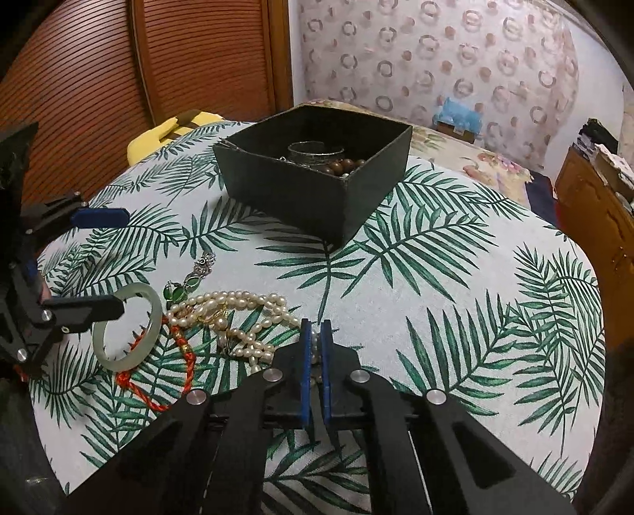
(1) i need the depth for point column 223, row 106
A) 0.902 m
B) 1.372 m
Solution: A)
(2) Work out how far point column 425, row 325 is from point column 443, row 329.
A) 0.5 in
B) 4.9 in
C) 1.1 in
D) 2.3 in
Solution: A)
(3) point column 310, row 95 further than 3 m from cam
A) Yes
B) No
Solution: B)
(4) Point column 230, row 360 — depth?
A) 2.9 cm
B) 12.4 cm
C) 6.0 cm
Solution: B)
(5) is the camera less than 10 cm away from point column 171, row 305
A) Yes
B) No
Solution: B)
